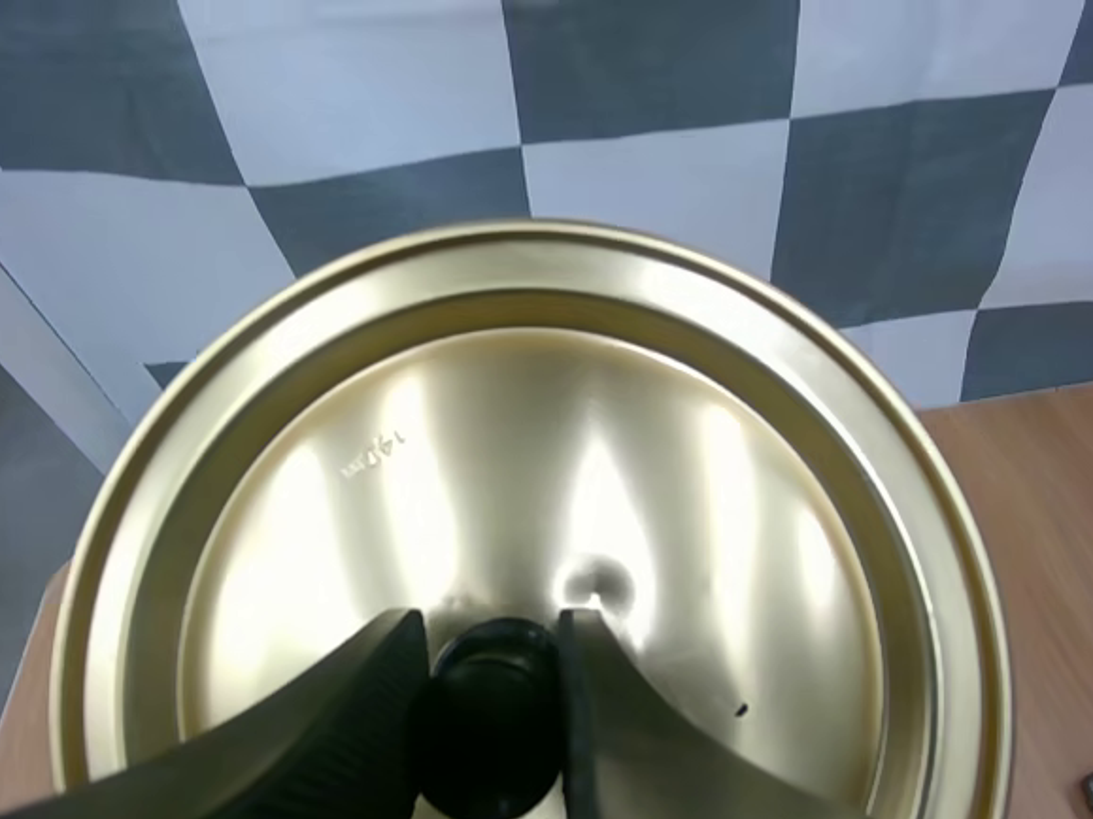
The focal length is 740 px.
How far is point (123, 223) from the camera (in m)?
0.437
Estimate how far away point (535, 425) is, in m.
0.154
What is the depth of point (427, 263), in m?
0.155
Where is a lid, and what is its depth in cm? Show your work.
Position in the image: (531, 419)
Endpoints: (111, 477), (996, 594)
Size in the image = √((996 − 111)² + (594 − 477)²) = 893 px
Actual size ≈ 17.4 cm
Distance = focal length × actual size / size in the image = 740 × 17.4 / 893 = 14.4 cm
